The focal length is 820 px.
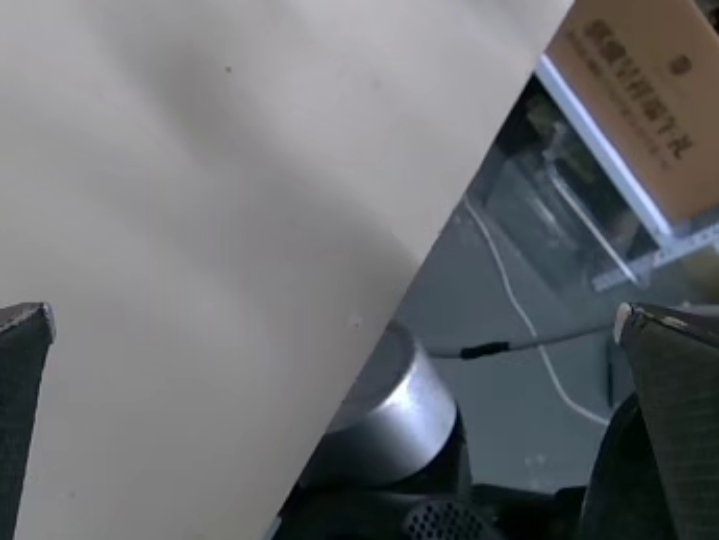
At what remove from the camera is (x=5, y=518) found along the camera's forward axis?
0.270 ft

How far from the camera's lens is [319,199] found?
0.18 meters

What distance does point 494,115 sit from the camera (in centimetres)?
26.3

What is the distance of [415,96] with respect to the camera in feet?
0.76

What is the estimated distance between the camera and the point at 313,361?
16.2 cm

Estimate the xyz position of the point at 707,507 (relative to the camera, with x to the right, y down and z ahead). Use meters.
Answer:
(0.034, 0.023, 0.085)

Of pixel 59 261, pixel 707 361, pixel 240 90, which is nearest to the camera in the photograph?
pixel 707 361

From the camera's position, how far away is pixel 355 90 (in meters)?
0.21

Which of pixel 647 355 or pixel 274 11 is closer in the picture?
pixel 647 355

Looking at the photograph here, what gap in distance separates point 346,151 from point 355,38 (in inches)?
1.58

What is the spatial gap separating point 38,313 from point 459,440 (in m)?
0.35

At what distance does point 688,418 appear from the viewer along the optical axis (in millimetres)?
88

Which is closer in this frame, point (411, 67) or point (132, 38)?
point (132, 38)

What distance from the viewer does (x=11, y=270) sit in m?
0.12

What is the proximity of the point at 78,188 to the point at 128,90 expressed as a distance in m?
0.03

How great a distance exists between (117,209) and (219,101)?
42mm

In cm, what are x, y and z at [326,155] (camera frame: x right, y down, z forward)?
(-0.8, -2.6, 19.1)

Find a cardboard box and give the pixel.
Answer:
(667, 57)
